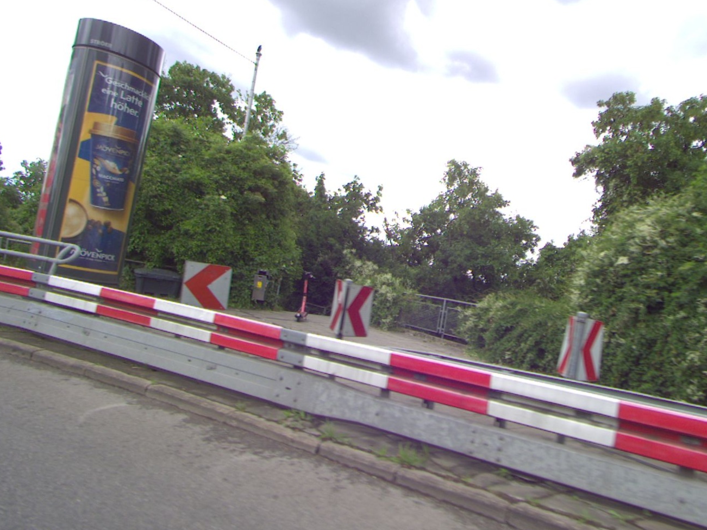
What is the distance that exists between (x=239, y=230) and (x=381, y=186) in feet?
30.8

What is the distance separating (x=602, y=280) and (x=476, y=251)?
51.8ft

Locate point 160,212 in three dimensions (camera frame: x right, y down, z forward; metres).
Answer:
(-5.12, -1.35, 15.20)

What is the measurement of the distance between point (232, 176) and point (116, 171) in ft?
20.7

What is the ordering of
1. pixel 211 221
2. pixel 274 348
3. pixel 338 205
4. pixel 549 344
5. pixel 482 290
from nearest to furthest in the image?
pixel 274 348
pixel 549 344
pixel 211 221
pixel 338 205
pixel 482 290

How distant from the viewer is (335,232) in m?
20.3

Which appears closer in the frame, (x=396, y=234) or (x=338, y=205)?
(x=338, y=205)

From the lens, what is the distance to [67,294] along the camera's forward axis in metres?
6.97

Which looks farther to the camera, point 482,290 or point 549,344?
point 482,290

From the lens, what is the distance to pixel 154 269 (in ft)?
49.6

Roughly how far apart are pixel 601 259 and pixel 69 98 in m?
9.46

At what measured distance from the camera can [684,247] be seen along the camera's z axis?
7.80 meters

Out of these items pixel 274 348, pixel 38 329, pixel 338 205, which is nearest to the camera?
pixel 274 348

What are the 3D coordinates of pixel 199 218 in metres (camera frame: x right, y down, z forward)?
(-4.08, -1.20, 15.09)

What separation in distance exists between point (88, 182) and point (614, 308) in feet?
29.8

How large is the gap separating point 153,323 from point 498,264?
19383 millimetres

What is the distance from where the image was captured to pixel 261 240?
1661 cm

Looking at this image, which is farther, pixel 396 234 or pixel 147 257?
pixel 396 234

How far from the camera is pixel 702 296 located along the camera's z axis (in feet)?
23.9

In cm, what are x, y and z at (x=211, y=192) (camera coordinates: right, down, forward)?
(-390, -193, 1557)

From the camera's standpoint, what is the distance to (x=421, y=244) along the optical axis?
26.1 meters

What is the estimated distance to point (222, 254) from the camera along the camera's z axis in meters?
15.3

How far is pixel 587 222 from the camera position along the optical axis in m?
27.5
